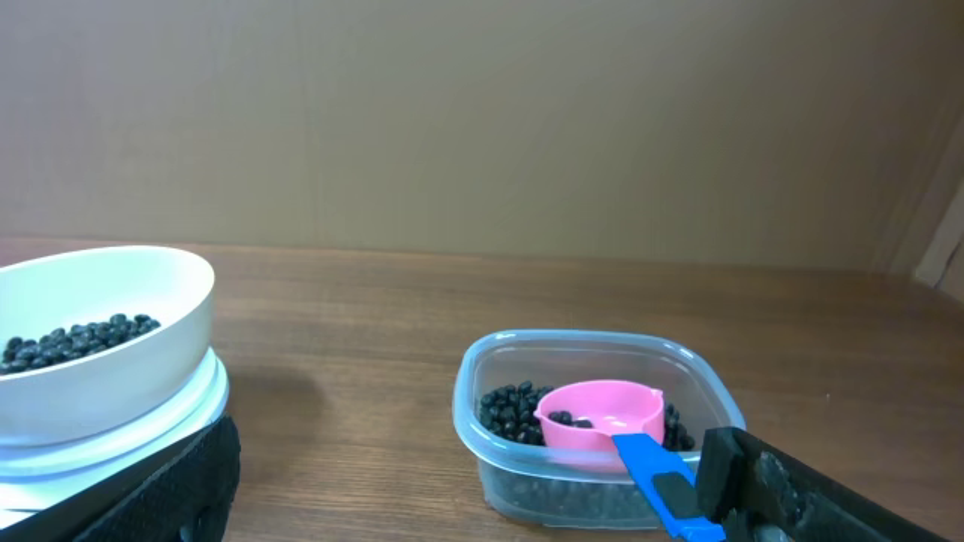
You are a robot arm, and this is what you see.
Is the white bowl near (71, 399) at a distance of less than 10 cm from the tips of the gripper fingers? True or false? False.
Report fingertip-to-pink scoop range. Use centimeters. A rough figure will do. 25 cm.
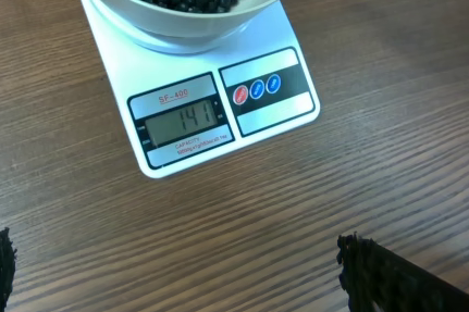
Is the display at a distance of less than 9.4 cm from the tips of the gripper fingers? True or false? False.
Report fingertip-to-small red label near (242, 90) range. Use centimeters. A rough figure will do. 19 cm.
